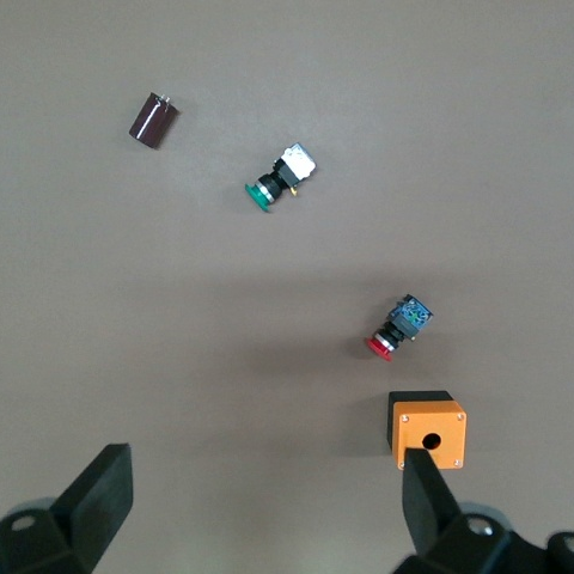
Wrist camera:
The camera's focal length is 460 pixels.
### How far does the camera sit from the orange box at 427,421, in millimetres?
approximately 526 millimetres

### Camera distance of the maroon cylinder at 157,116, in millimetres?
approximately 491 millimetres

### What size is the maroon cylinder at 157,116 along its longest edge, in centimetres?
approximately 5.3 centimetres

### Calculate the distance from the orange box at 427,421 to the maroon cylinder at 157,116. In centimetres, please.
approximately 44.9 centimetres

